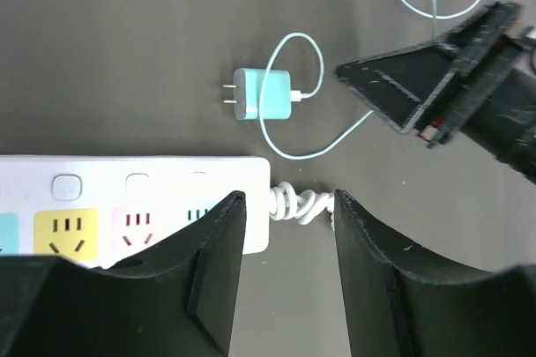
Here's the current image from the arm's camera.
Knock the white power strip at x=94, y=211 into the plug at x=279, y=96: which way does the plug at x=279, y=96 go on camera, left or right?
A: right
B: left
A
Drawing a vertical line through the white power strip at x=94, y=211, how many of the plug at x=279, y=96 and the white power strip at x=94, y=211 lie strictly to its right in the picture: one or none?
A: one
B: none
A
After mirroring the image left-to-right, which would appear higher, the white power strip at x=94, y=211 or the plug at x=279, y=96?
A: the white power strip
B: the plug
B
